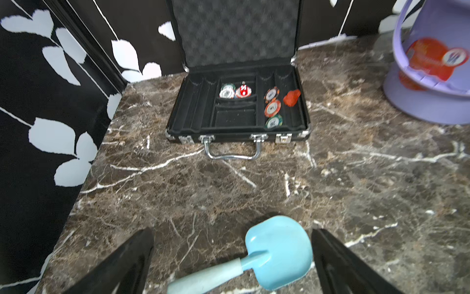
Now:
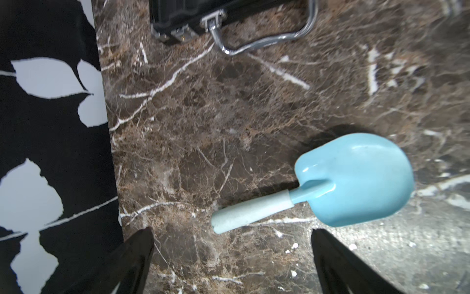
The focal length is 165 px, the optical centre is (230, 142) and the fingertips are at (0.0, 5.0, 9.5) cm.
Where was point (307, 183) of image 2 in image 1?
[253, 253]
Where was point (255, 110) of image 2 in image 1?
[222, 195]
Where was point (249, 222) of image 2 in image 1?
[204, 289]
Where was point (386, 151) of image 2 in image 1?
[298, 230]
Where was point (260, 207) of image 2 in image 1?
[217, 272]
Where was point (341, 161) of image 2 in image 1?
[274, 235]
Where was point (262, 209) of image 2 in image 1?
[218, 274]
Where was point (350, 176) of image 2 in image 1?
[280, 248]
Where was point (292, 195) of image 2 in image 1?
[243, 262]
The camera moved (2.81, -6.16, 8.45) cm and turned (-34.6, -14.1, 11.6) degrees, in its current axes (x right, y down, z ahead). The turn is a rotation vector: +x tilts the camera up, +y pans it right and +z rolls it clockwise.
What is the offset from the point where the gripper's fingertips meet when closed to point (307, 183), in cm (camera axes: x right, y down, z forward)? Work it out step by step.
In image 1: (253, 253)
Lens distortion: small, but non-square pixels can throw off triangulation
Depth by eye ≈ 17.1 cm
Right of the camera ≈ 8.0 cm
Down from the camera ≈ 4.0 cm
From the fingertips = (right, down, depth) - fingertips = (8.0, 4.0, 17.1) - (0.0, 5.0, 9.5) = (8.0, -1.0, 7.6) cm
Between the fingers? no
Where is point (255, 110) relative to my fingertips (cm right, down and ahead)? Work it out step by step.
In image 1: (222, 195)
Lens distortion: small, but non-square pixels can throw off triangulation
Depth by eye ≈ 20.0 cm
Right of the camera ≈ 3.0 cm
Down from the camera ≈ -3.7 cm
From the fingertips = (right, down, depth) - fingertips = (3.0, -3.7, 20.0) - (0.0, 5.0, 9.5) = (3.0, -8.7, 10.5) cm
Between the fingers? no
